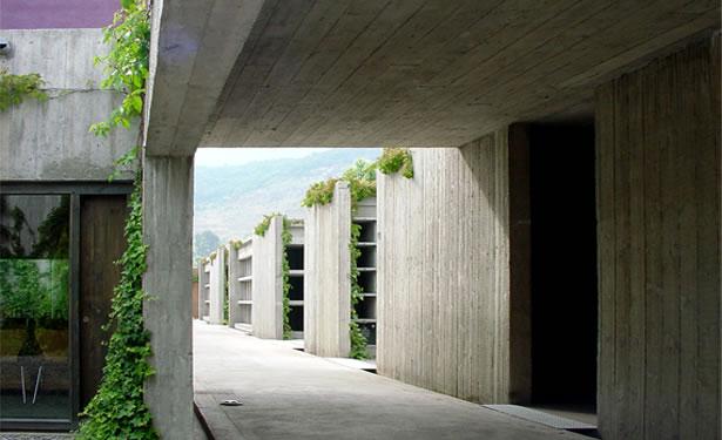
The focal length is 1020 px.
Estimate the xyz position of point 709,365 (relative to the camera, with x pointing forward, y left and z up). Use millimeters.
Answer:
(6336, -2158, -901)

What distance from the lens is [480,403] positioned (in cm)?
1050

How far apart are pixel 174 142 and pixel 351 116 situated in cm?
285

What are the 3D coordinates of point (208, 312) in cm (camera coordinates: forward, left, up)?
(4847, 722, -439)

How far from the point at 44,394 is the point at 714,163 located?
567cm

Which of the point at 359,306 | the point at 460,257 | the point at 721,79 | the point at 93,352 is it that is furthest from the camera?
the point at 359,306

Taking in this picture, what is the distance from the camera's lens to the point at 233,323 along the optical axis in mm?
34375

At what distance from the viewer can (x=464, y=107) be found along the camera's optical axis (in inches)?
361

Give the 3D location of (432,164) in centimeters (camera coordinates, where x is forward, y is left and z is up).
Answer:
(1243, -87, 67)

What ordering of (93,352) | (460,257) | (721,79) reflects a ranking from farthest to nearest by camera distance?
(460,257) → (93,352) → (721,79)

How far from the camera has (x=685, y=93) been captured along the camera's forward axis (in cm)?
671

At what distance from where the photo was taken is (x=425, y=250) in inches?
495

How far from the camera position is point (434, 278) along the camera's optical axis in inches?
479

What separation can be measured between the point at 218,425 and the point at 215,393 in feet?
9.07

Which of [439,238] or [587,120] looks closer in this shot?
[587,120]

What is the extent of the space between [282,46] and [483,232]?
4285 millimetres

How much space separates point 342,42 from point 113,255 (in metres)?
3.12

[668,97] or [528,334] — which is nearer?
[668,97]

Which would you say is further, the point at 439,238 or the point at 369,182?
the point at 369,182

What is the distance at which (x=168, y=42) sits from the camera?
4.41 metres

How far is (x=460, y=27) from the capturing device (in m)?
6.52

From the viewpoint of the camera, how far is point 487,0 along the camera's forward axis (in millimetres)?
5922

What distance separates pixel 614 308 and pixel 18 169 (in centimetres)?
501
